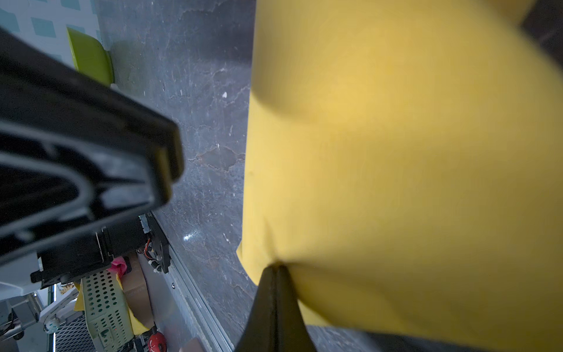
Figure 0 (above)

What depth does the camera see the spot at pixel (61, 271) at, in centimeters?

26.2 cm

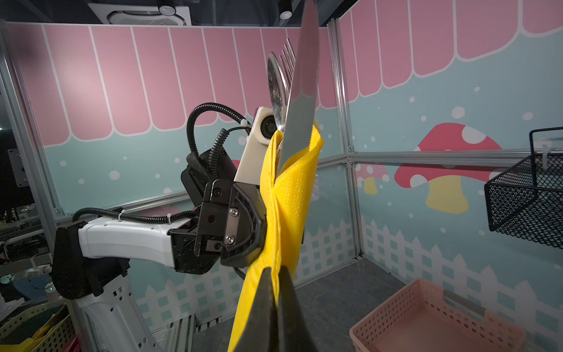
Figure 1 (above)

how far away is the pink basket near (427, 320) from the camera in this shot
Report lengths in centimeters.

56.7 cm

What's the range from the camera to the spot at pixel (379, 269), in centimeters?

78.8 cm

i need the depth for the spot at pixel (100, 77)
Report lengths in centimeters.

56.5 cm

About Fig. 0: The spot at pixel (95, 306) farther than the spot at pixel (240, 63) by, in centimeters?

43.2 cm

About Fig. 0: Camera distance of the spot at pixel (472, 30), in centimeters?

4.4 cm

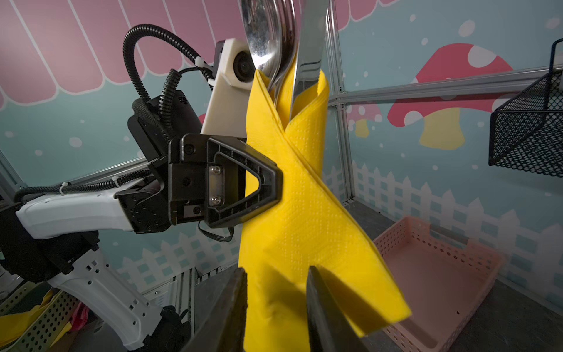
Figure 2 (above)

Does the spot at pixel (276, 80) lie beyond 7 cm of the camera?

Yes

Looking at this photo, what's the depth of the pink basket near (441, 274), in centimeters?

51.8 cm

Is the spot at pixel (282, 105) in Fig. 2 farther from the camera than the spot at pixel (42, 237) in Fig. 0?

Yes

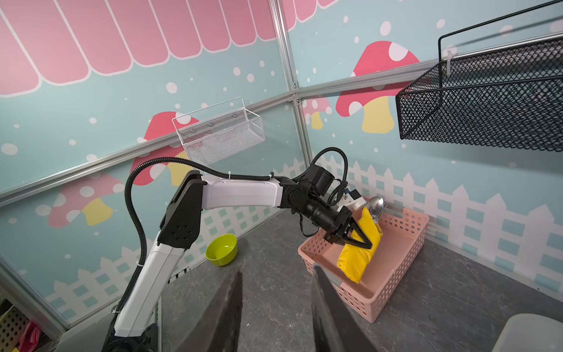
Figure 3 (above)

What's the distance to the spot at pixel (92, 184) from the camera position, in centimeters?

57.2 cm

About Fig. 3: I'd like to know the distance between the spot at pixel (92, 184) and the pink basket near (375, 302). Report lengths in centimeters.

79.7 cm

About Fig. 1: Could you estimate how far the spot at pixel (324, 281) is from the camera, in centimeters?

77.5 cm

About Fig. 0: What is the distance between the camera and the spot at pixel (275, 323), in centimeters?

6.7 cm

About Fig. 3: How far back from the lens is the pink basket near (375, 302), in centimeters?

40.7 cm

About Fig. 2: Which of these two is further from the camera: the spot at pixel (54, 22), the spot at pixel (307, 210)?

The spot at pixel (54, 22)

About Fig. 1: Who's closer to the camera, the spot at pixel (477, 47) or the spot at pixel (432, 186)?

The spot at pixel (477, 47)

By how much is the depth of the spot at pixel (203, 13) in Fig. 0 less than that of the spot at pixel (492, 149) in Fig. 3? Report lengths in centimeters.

29.4 cm

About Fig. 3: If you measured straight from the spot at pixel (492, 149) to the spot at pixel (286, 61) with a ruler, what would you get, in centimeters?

67.3 cm

